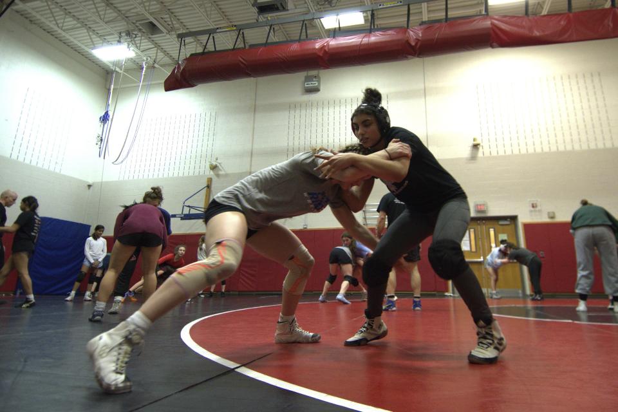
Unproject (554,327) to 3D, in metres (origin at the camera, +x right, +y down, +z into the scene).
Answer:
(2.06, 1.02, 3.02)

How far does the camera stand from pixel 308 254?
96.0 inches

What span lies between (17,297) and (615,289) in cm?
1074

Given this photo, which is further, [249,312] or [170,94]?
[170,94]

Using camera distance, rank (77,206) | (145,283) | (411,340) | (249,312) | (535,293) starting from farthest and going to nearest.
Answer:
(77,206)
(535,293)
(249,312)
(145,283)
(411,340)

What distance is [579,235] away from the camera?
15.8ft

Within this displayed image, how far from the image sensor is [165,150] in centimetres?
1273

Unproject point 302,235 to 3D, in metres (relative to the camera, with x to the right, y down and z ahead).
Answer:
(-0.18, 0.86, 10.59)

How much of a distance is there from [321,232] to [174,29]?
25.7 feet

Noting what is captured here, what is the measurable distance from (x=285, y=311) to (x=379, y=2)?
7809mm

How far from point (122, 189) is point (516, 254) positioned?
40.3 feet

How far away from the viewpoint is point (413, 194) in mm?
2129

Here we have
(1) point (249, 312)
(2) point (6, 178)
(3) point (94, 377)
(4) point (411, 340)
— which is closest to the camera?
(3) point (94, 377)

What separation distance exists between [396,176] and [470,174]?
9.32 meters

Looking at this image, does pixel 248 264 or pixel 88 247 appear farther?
pixel 248 264

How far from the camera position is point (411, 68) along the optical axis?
11.4 metres

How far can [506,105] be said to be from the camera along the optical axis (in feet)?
34.0

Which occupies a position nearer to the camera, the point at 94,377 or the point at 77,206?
the point at 94,377

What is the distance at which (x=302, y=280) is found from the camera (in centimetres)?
243

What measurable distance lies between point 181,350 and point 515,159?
10.4 metres

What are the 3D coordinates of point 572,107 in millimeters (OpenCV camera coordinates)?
(7275, -2709, 9938)

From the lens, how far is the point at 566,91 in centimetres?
1012

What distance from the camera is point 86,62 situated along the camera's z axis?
13180 millimetres
